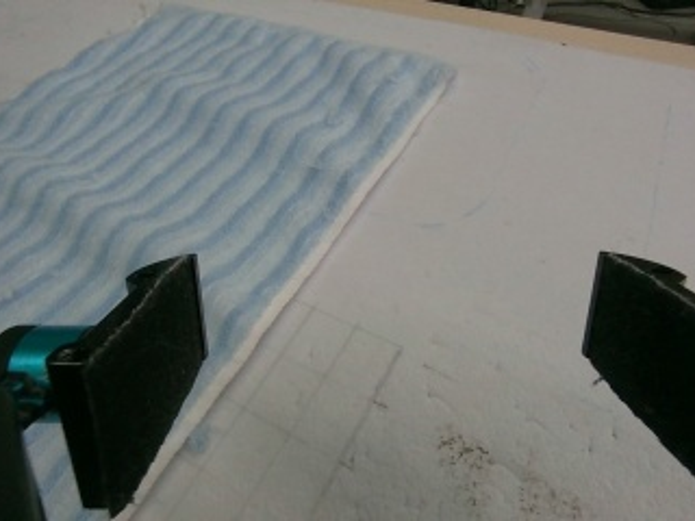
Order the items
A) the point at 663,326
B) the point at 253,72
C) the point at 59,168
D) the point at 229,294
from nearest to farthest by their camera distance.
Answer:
1. the point at 663,326
2. the point at 229,294
3. the point at 59,168
4. the point at 253,72

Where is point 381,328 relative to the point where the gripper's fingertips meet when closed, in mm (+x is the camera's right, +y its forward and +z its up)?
(5, 75, -19)

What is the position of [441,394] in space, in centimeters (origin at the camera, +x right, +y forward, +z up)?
(3.4, 16.8, -4.8)

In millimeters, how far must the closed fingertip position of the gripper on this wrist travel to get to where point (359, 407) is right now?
70

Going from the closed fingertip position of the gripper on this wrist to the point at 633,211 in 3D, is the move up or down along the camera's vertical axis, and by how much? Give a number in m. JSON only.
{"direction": "up", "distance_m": 0.031}

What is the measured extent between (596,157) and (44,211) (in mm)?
285

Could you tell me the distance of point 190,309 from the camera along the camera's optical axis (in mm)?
96

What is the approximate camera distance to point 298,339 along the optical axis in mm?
185

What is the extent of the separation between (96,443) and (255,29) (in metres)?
0.359

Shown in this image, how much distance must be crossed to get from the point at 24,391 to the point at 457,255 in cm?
17.2

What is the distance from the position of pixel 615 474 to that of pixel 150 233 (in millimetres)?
210

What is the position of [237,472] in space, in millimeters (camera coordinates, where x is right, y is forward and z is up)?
(-36, 155, -70)

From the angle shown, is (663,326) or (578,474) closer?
(663,326)

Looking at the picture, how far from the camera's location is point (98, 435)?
0.065m

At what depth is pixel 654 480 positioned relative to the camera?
14.6 centimetres

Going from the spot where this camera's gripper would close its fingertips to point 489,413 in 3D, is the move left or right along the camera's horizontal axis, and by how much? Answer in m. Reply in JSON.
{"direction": "right", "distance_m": 0.041}

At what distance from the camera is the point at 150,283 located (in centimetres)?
8.5

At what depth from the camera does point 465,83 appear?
0.966ft

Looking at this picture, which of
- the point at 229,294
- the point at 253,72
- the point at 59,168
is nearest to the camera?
the point at 229,294

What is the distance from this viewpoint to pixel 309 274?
205 millimetres

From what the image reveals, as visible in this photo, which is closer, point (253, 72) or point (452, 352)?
point (452, 352)

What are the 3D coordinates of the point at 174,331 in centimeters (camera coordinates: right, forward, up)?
(-3.3, 8.8, -1.3)

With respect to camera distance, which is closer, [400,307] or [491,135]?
[400,307]

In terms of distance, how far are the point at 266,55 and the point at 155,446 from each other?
12.16 inches

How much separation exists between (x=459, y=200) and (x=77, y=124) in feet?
0.771

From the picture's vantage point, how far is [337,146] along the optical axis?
26.0 cm

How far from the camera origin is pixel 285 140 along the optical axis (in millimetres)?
266
